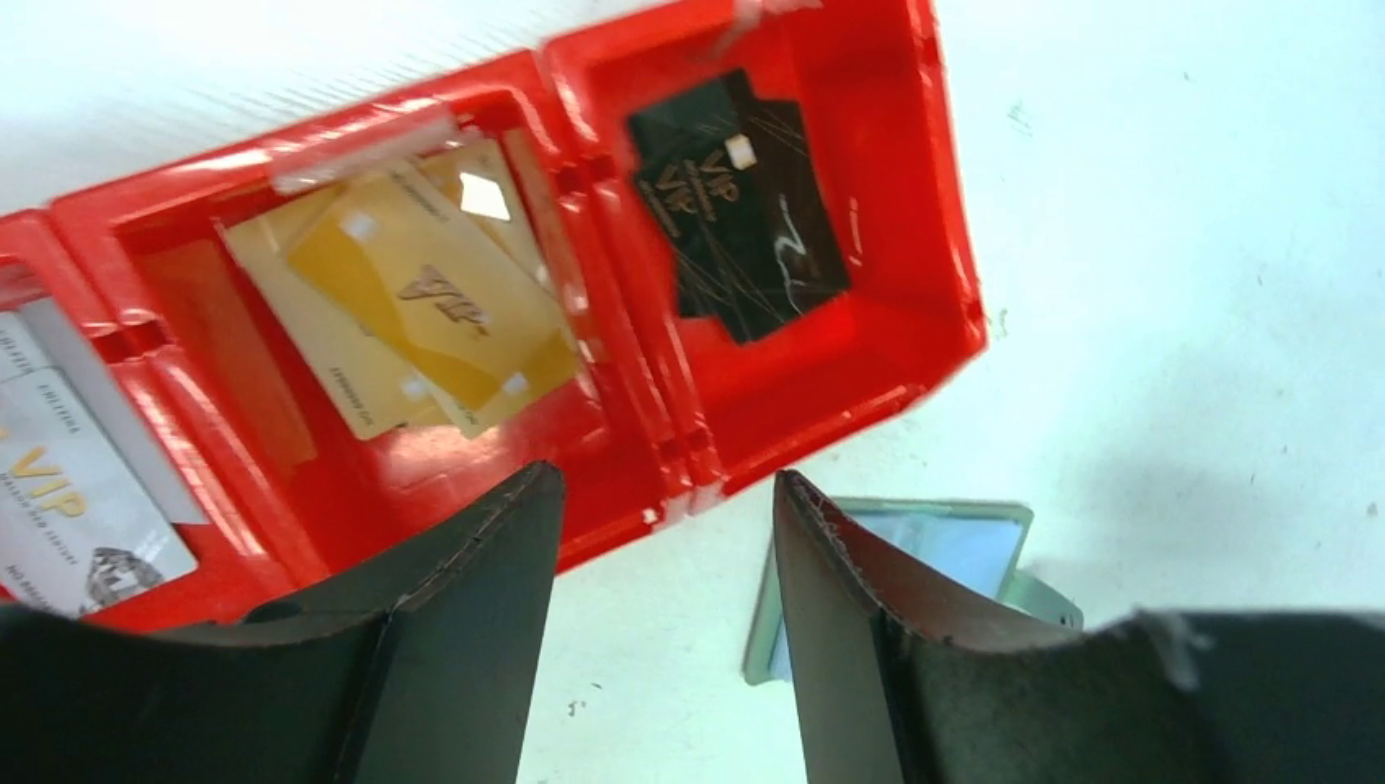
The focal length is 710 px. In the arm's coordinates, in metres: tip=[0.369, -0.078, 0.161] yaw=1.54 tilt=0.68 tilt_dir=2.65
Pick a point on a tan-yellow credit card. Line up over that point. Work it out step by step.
Tan-yellow credit card: pixel (400, 260)
Where the gripper would land: (557, 345)
Offset right in the image ≈ -0.054 m
Offset up in the image ≈ 0.034 m
Image right, in the arm's axes = (cos(yaw), sin(yaw)) = (cos(1.54), sin(1.54)) = (0.031, 1.000)
Image up, in the arm's axes = (-sin(yaw), cos(yaw)) = (-1.000, 0.031)
Move = offset right × image right + offset up × image up = -0.054 × (0.031, 1.000) + 0.034 × (-1.000, 0.031) = (-0.036, -0.053) m
New position = tip + move = (0.369, -0.078) + (-0.036, -0.053) = (0.333, -0.131) m
Length of the move = √((-0.036)² + (-0.053)²) = 0.064 m
Lined up already (within 0.02 m)? 0.064 ≥ 0.02, so no
